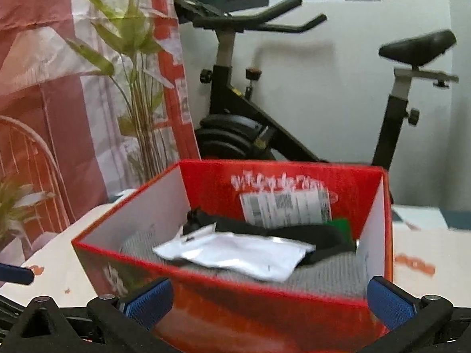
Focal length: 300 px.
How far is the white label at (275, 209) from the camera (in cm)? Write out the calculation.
Actual size ≈ 12.6 cm
Endpoints: (243, 212), (330, 205)
Size in the image = √((330 − 243)² + (212 − 205)²) = 87 px
Depth = focal length × actual size ÷ size in the image = 300 × 12.6 ÷ 87 = 43.4 cm
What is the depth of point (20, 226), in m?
0.42
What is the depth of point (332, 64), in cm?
103.8
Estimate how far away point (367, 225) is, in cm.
36.3
